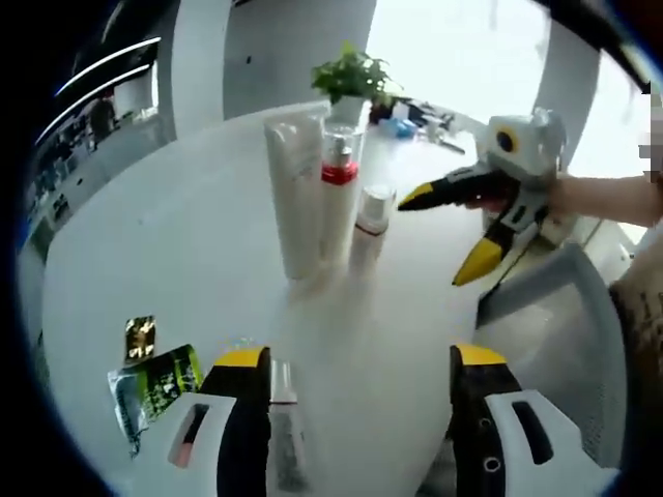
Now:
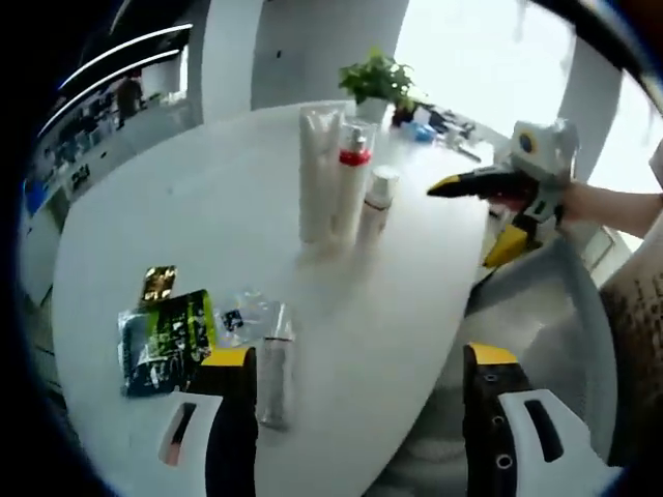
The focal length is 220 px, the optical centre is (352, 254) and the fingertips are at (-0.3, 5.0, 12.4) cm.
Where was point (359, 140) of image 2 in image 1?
[345, 151]
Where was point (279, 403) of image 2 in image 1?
[293, 468]
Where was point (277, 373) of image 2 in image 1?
[286, 440]
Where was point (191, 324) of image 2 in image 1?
[181, 386]
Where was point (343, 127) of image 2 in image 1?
[325, 137]
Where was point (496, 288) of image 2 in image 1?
[506, 298]
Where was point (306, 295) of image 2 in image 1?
[301, 339]
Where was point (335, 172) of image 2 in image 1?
[318, 190]
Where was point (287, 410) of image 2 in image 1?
[302, 472]
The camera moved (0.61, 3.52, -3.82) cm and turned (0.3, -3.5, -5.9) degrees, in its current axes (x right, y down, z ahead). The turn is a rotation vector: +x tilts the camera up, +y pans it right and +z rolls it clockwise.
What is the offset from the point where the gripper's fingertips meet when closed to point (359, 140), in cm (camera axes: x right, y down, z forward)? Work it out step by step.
Match in image 1: (345, 151)
Lens distortion: too large to triangulate
Depth by eye ≈ 21.8 cm
Right of the camera ≈ 0.8 cm
Down from the camera ≈ -12.5 cm
Offset = (right, down, depth) - fingertips = (0.8, -12.5, 21.8) - (-0.3, 5.0, 12.4) = (1.1, -17.5, 9.4) cm
If I closed now, would that point be between the fingertips? no
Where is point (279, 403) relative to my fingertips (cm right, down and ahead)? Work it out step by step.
Match in image 1: (293, 468)
Lens distortion: too large to triangulate
Depth by eye ≈ 14.0 cm
Right of the camera ≈ -5.9 cm
Down from the camera ≈ 12.0 cm
Offset = (right, down, depth) - fingertips = (-5.9, 12.0, 14.0) - (-0.3, 5.0, 12.4) = (-5.6, 7.0, 1.6) cm
If I closed now, would that point be between the fingertips? no
